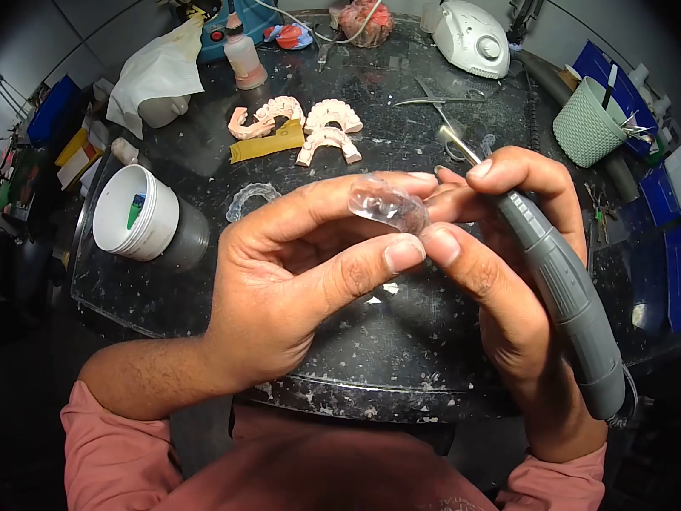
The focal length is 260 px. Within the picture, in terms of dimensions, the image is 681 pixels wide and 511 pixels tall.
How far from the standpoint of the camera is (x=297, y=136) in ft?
0.83

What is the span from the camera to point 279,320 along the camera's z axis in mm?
105

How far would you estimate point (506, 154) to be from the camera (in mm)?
81

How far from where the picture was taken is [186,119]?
0.29 meters

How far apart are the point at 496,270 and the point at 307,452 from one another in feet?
0.90

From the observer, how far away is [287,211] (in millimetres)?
104

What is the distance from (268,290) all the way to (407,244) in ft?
0.21

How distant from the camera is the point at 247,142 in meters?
0.25

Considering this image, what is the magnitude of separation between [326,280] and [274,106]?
9.78 inches

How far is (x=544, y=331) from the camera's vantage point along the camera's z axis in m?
0.09

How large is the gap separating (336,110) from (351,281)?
226 millimetres

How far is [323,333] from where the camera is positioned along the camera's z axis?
0.22 meters

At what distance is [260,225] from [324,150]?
0.18m

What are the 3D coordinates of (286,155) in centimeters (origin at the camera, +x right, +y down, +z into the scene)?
(-5.6, -10.5, 25.5)

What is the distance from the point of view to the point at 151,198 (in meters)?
0.19

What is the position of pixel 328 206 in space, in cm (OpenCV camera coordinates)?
(-0.4, -1.9, 10.1)

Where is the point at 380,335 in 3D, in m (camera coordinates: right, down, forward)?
(0.034, 0.068, 0.215)
